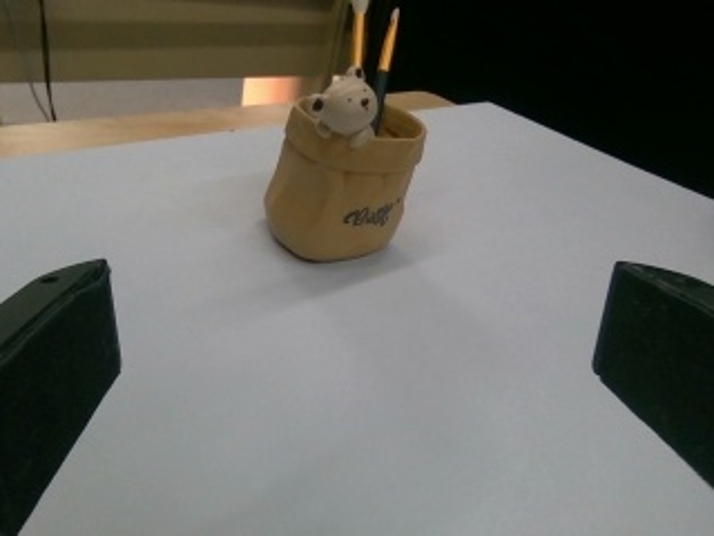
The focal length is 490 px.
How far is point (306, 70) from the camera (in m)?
1.873
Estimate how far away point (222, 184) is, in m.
0.338
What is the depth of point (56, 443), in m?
0.072
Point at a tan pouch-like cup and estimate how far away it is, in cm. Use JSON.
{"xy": [335, 193], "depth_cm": 25.5}
